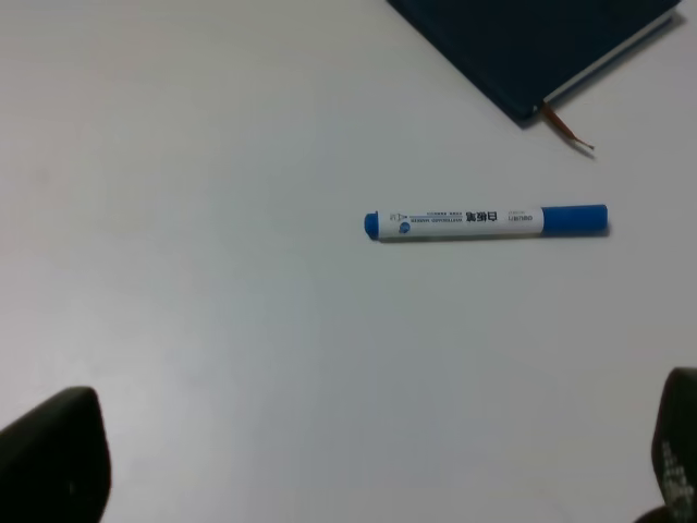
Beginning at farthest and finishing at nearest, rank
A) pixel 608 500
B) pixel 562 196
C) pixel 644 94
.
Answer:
pixel 644 94, pixel 562 196, pixel 608 500

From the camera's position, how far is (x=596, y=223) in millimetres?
391

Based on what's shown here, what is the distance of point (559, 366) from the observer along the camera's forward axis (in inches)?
14.37

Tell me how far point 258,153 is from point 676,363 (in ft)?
0.899

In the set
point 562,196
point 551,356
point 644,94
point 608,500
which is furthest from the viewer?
point 644,94

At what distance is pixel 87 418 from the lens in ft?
0.379

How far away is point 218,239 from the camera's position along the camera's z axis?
394 mm

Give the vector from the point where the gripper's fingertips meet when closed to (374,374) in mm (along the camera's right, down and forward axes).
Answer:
(8, 29, 237)

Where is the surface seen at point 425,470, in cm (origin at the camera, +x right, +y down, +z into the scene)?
(3.7, 10.5, 34.1)

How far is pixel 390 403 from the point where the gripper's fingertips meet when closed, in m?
0.235

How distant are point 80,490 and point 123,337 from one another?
269 millimetres

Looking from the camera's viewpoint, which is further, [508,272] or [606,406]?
[508,272]

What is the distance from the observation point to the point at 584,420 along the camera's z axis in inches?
13.90

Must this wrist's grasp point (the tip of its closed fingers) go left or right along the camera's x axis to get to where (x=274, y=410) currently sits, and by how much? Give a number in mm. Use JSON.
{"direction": "left", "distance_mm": 45}

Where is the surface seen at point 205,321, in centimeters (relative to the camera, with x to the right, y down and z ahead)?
(-8.4, 3.1, 37.2)

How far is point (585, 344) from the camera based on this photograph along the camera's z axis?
14.58 inches

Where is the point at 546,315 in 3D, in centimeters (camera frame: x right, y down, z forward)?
(10.9, 2.8, 37.7)

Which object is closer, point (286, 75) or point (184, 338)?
point (184, 338)

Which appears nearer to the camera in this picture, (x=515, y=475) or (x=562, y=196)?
(x=515, y=475)

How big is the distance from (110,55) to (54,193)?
0.109 metres

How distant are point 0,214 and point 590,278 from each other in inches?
13.85

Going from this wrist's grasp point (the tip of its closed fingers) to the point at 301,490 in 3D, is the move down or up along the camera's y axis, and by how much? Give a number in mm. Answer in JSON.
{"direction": "down", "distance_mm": 83}

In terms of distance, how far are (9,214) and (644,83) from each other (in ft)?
1.362

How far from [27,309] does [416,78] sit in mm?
280

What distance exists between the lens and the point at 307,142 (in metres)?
0.423

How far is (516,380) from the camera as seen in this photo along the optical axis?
36.1 centimetres

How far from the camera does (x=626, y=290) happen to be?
0.385 m
